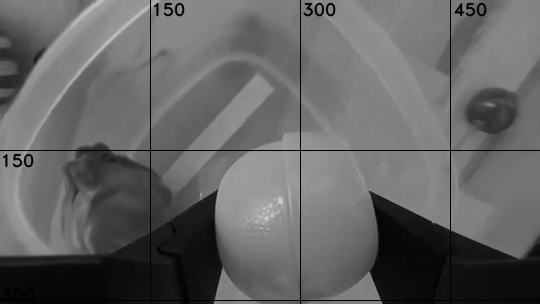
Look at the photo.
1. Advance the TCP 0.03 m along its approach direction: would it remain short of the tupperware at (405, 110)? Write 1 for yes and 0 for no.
1
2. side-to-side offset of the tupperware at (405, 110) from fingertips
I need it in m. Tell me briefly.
Taken left-right from the claw, the tupperware at (405, 110) is located 0.066 m to the right.
